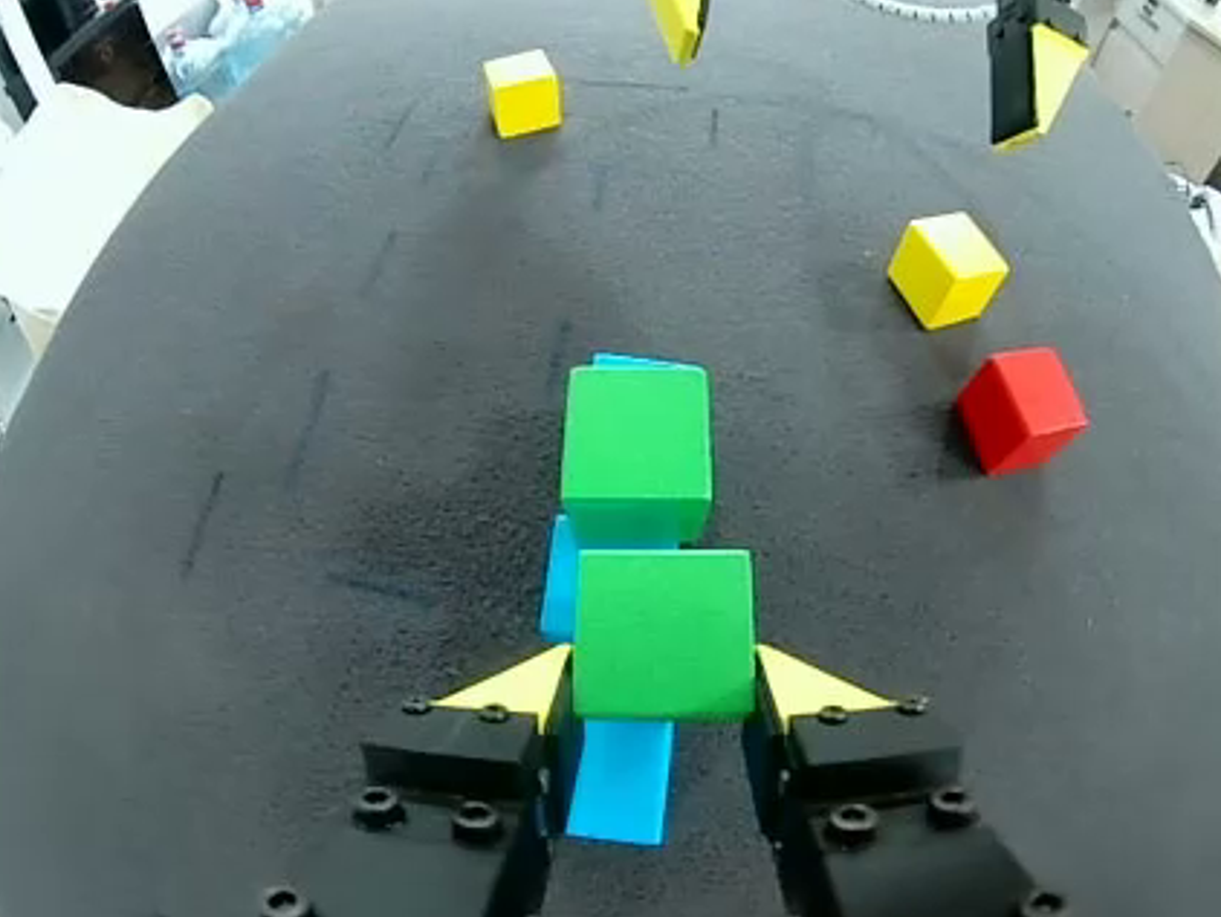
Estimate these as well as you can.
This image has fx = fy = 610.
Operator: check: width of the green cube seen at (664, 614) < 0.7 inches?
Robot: No.
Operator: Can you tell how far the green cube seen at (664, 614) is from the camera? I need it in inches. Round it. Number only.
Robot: 4
